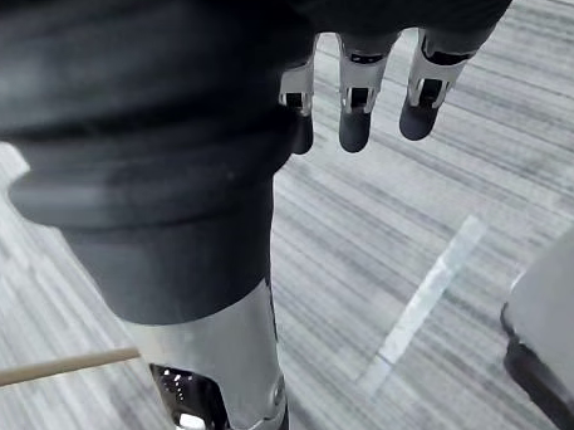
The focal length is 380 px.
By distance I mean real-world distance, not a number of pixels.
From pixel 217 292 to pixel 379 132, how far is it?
2.100 feet

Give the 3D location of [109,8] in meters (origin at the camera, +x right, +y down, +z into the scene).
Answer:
(-0.020, -0.024, 0.047)

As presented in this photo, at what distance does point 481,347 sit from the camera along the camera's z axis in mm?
498

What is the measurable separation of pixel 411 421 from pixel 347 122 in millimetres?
503

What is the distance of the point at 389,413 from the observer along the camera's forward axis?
53.9 cm

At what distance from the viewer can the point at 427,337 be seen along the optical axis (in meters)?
0.538

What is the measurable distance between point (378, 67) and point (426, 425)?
53.2 cm

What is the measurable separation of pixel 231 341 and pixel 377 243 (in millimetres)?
570

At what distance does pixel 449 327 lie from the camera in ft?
1.726

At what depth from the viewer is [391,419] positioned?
1.757 ft

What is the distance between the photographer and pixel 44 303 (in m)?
1.105

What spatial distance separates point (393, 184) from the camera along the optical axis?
2.042ft

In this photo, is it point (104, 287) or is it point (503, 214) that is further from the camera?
point (503, 214)

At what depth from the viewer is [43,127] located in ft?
0.167

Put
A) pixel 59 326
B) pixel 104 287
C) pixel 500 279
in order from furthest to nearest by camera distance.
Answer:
1. pixel 59 326
2. pixel 500 279
3. pixel 104 287

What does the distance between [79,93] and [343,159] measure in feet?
2.142

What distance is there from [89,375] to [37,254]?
452mm

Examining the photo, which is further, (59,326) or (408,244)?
(59,326)

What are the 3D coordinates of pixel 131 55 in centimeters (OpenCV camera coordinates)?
(-1.8, -1.9, 4.8)

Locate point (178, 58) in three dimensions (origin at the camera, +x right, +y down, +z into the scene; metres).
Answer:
(-0.013, -0.019, 0.048)

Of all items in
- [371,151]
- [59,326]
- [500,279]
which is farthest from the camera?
[59,326]

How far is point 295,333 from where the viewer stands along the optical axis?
0.654 meters

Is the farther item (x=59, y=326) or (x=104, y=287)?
(x=59, y=326)
